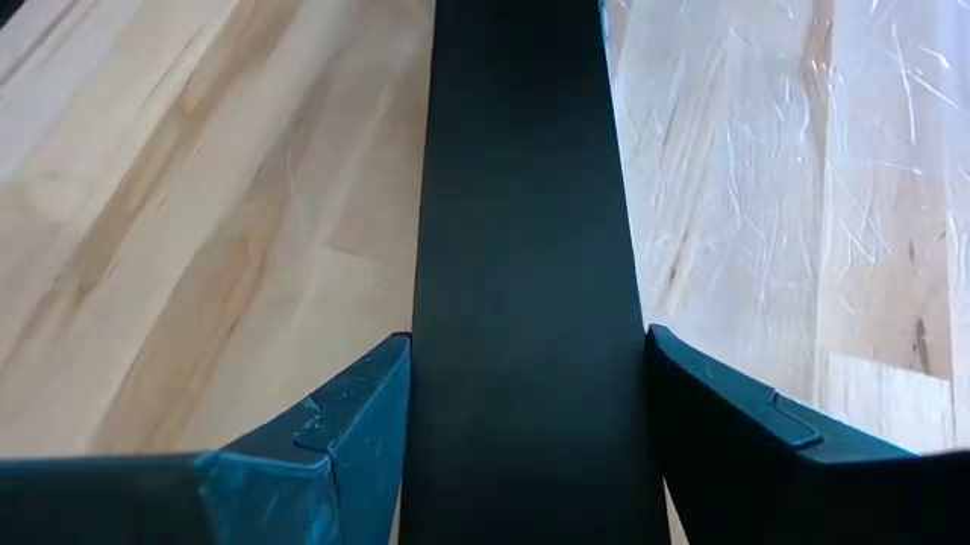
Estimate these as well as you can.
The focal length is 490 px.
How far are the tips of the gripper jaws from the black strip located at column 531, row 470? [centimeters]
3 cm

